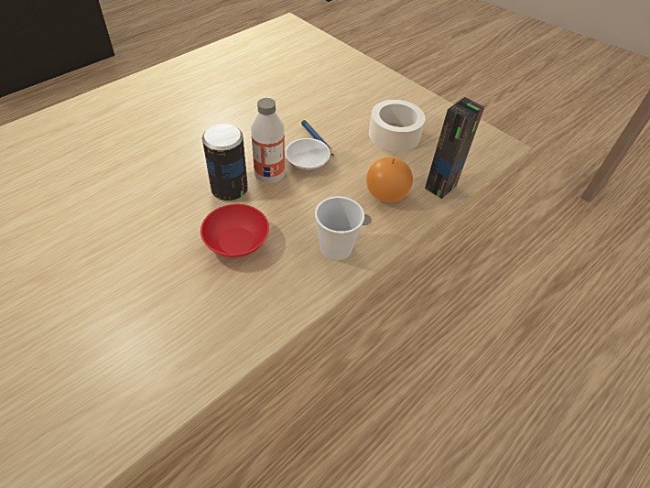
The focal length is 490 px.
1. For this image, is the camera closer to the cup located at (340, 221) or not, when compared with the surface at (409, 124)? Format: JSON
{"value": true}
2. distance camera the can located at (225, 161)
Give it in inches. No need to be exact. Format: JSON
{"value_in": 31}
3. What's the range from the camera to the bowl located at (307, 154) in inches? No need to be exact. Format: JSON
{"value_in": 37}
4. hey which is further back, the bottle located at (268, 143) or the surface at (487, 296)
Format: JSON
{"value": "surface at (487, 296)"}
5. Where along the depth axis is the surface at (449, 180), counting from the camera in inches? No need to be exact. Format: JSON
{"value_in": 34}
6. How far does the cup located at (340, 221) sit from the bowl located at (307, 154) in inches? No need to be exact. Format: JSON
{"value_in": 8}
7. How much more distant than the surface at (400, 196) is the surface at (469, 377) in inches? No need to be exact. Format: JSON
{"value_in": 24}
